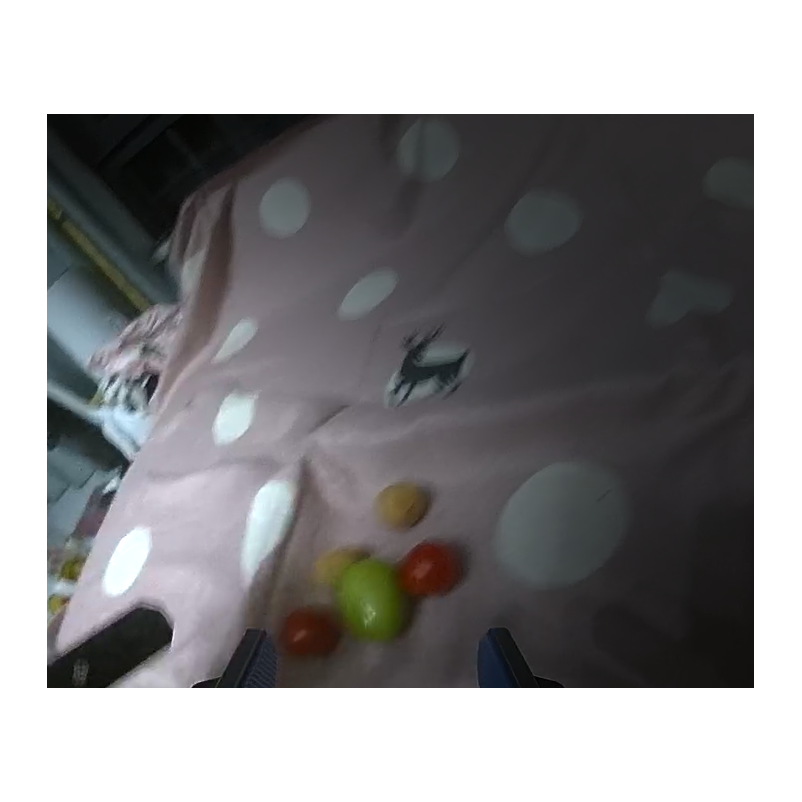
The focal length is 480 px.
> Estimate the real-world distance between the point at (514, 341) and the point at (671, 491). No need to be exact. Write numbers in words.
one hundred sixty-seven millimetres
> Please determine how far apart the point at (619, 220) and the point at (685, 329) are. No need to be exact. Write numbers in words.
one hundred eighty-one millimetres
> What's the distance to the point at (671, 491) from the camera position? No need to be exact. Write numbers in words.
two hundred millimetres
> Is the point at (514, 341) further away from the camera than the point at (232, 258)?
no
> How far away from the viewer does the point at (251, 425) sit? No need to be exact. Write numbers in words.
four hundred fourteen millimetres
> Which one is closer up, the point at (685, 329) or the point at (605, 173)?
the point at (685, 329)
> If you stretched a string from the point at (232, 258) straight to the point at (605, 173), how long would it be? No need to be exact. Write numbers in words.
four hundred fifty-one millimetres
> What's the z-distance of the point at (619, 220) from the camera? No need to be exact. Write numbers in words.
three hundred sixty-four millimetres
